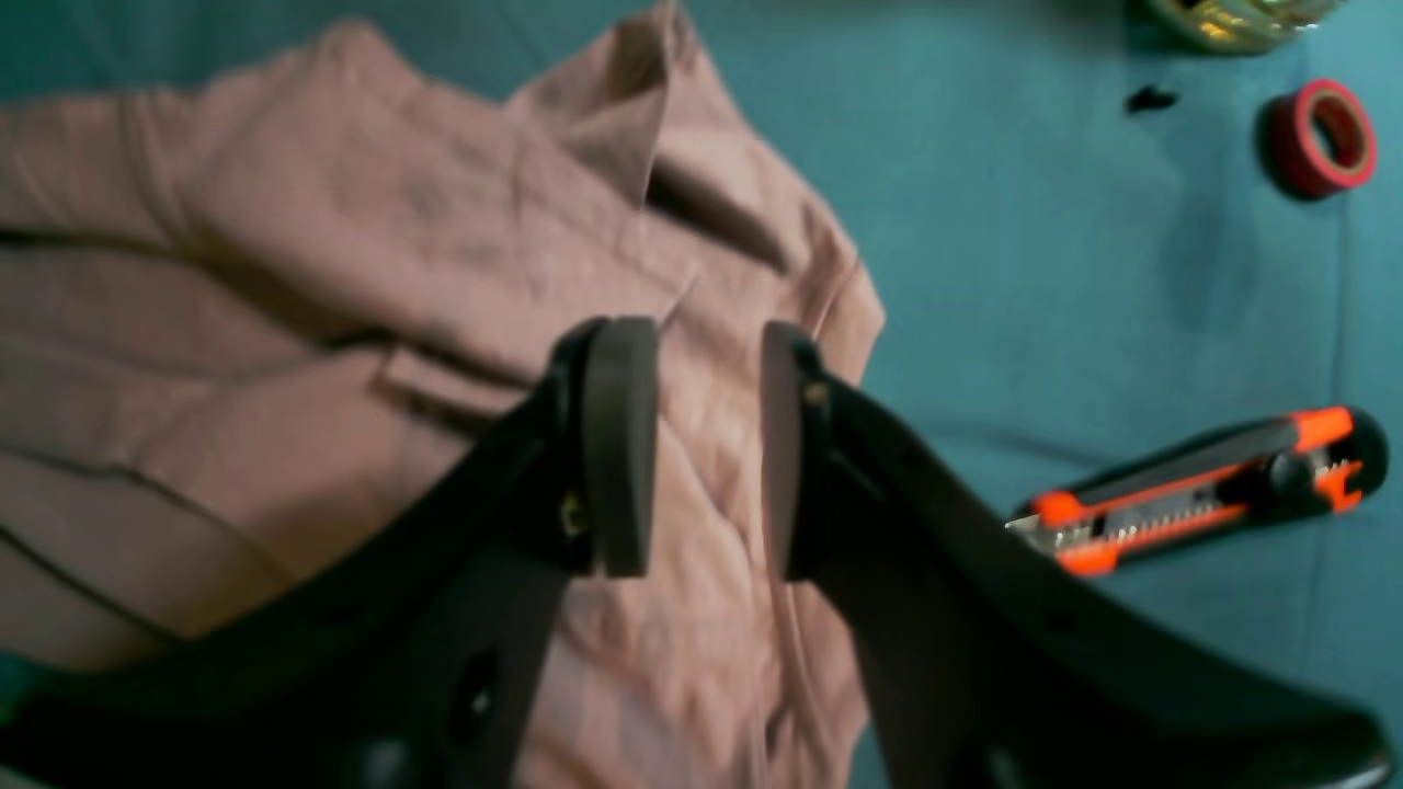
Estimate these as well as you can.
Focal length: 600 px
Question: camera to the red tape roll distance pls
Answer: 25.0 cm.

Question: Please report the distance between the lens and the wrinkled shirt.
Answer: 20.1 cm.

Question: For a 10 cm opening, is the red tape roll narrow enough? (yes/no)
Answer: Yes.

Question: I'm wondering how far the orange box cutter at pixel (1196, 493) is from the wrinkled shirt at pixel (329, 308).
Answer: 32.0 cm.

